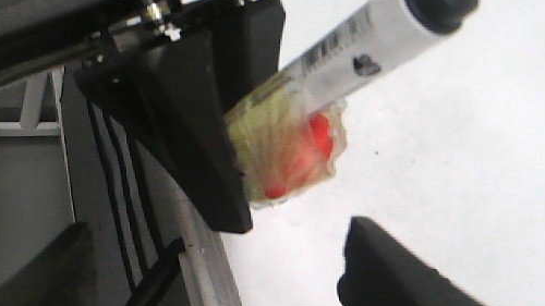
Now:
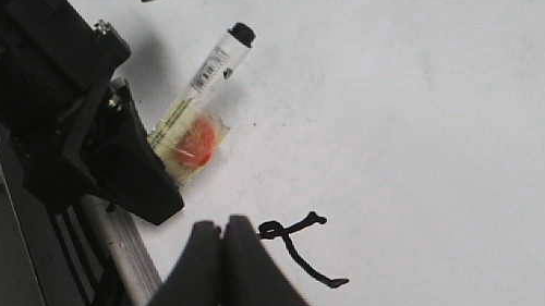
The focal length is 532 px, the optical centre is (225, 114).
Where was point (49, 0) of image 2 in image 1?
moved
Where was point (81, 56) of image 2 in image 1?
moved
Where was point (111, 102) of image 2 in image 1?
moved
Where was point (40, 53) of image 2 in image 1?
moved
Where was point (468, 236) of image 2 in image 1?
out of view
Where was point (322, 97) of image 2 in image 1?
[465, 138]
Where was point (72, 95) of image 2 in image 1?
moved
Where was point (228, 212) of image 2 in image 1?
[331, 244]
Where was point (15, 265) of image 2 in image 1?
[52, 217]
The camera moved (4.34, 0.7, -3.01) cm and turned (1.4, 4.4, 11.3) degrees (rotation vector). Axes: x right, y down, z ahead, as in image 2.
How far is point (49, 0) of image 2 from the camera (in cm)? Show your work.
Match in image 1: it moved, so can't triangulate
Estimated depth ≈ 23.7 cm
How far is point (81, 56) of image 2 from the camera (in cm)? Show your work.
Match in image 1: it moved, so can't triangulate
Estimated depth ≈ 25.0 cm
